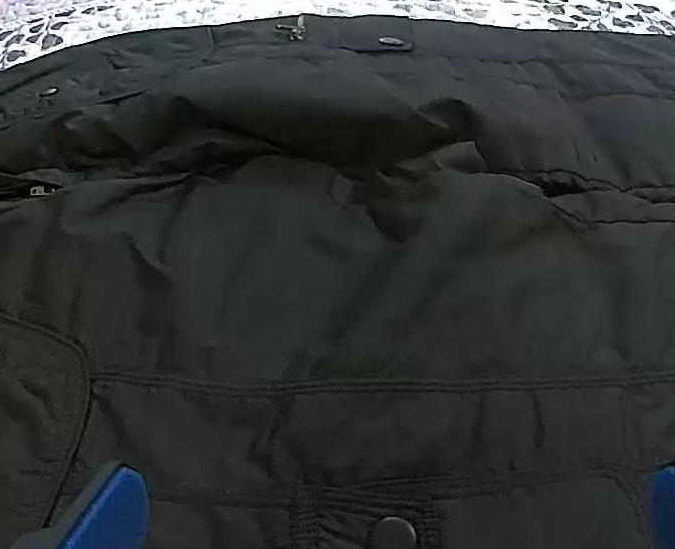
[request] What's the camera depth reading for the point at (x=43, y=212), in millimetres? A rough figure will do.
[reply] 301
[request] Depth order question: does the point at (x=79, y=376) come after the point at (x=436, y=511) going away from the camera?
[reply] yes
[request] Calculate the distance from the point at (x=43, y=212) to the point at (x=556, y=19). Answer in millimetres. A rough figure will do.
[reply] 442
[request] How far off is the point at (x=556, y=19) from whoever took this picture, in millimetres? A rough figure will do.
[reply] 490
